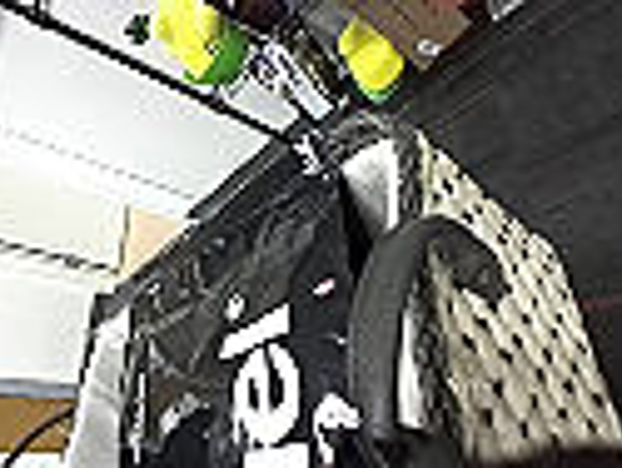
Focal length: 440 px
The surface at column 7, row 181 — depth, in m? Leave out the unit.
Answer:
2.55
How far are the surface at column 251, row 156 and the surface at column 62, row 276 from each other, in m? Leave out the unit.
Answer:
1.75
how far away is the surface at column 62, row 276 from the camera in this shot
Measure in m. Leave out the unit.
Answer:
2.82
